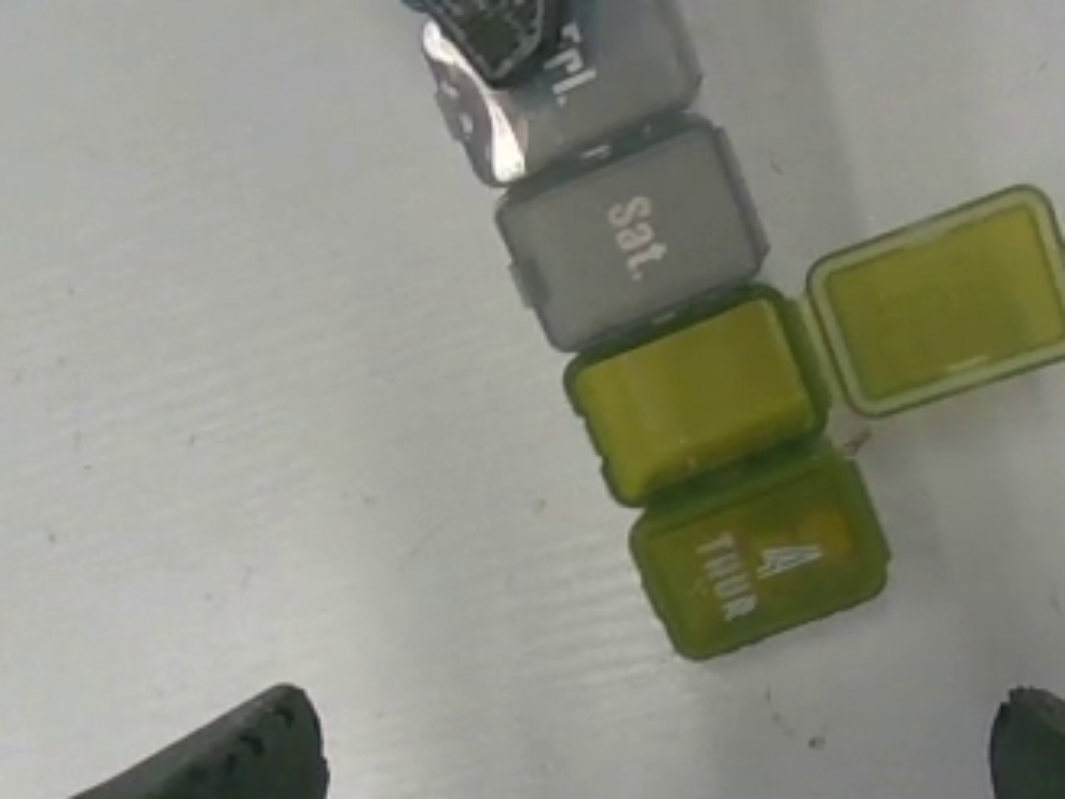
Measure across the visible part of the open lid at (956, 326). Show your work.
Physical size: about 3.2 cm
Edges: (918, 224), (979, 385)
Size in pixels = sqrt((979 - 918)^2 + (385 - 224)^2) = 172 px
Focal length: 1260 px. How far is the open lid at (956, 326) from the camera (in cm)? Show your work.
Depth = focal length * physical size / size in pixels = 1260 * 3.2 / 172 = 23.4 cm
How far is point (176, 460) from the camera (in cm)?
26.3
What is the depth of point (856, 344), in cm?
22.9
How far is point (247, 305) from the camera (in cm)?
26.5
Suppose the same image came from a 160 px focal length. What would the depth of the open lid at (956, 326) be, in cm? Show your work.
Depth = focal length * physical size / size in pixels = 160 * 3.2 / 172 = 3.0 cm
